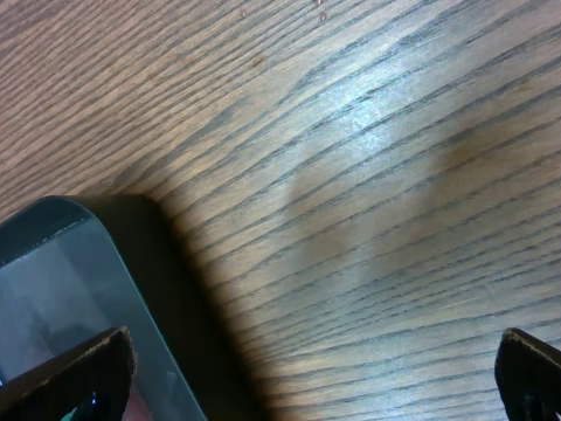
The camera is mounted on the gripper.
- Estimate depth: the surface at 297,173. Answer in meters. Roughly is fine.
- Its depth is about 0.17 meters.
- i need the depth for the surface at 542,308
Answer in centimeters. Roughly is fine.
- Approximately 14 centimeters.
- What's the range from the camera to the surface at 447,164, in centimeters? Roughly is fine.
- Roughly 14 centimeters.
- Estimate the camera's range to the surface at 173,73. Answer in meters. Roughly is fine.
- 0.18 meters from the camera.
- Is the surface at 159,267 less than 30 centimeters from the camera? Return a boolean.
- True
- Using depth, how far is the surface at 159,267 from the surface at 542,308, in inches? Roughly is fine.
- Roughly 6 inches in a straight line.
